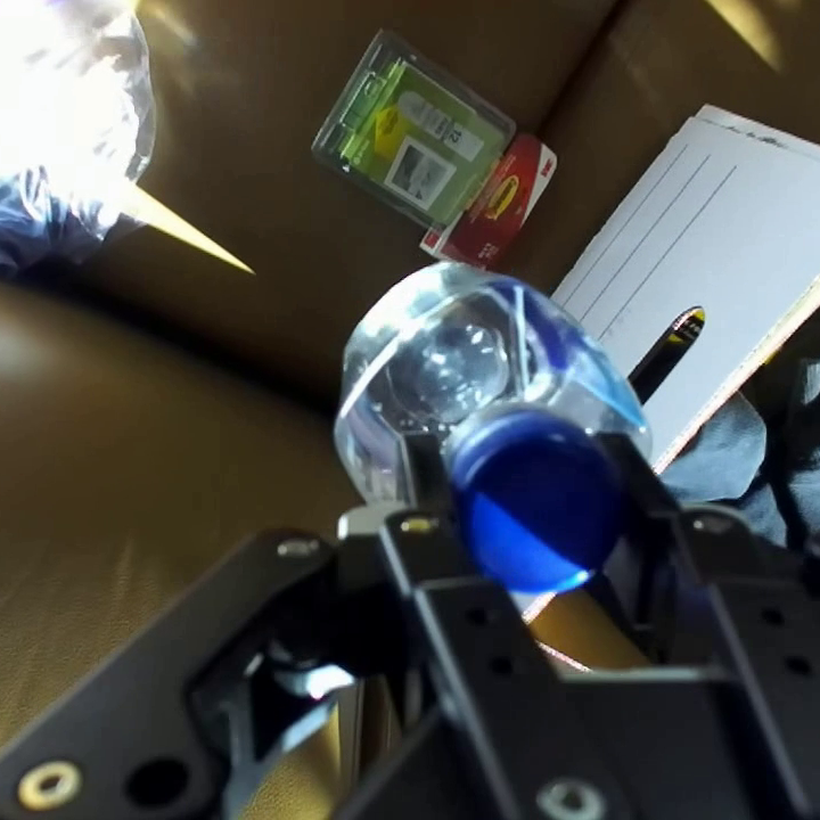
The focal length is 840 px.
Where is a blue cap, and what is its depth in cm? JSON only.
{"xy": [534, 476], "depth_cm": 15.1}
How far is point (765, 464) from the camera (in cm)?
52.3
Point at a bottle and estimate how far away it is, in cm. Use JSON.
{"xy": [480, 371], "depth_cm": 19.2}
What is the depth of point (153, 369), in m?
0.59
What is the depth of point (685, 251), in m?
0.53
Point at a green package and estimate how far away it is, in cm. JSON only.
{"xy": [413, 138], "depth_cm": 60.5}
